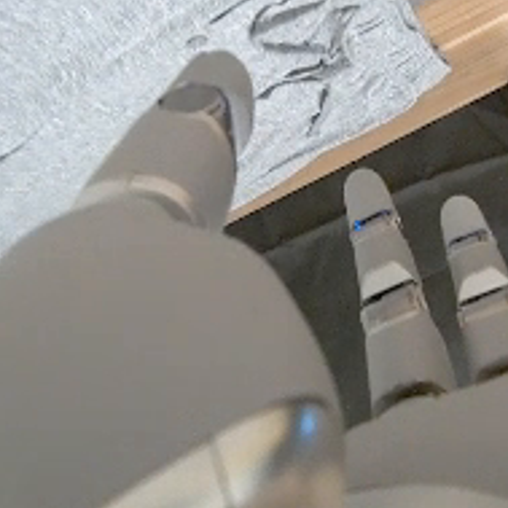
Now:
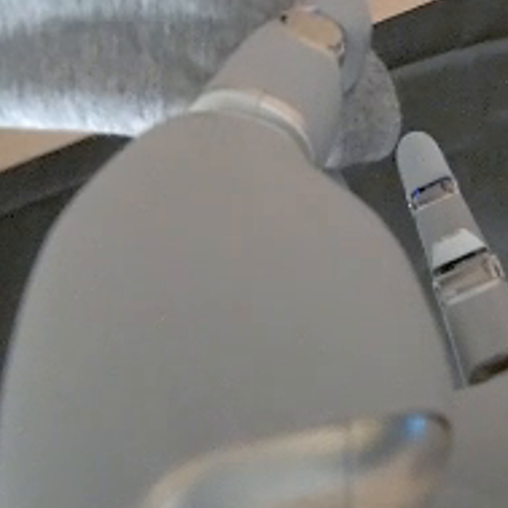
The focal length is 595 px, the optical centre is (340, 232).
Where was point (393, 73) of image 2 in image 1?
hidden
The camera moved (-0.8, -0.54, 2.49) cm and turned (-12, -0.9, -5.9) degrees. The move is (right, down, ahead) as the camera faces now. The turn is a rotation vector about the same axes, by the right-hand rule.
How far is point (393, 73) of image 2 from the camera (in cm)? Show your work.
Same point in image 1: hidden, so can't triangulate
Depth by eye: about 64.5 cm
